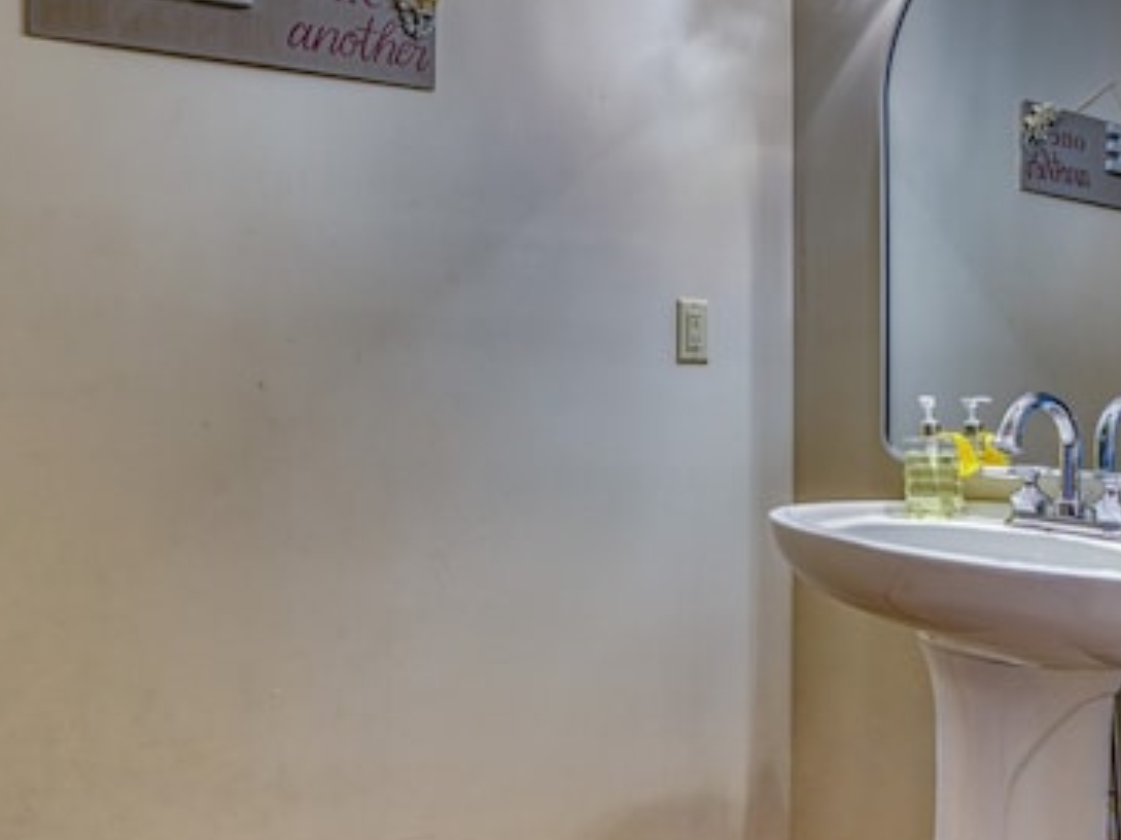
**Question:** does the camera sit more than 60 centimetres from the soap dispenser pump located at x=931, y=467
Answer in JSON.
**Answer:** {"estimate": true}

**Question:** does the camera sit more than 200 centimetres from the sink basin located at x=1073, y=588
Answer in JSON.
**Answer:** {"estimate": false}

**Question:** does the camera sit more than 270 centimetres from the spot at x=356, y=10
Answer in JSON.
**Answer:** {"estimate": false}

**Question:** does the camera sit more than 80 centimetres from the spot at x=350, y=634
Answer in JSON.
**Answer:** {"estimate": true}

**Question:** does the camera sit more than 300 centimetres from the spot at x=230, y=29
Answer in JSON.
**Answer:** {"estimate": false}

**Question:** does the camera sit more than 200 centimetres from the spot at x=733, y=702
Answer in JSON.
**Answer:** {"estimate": false}

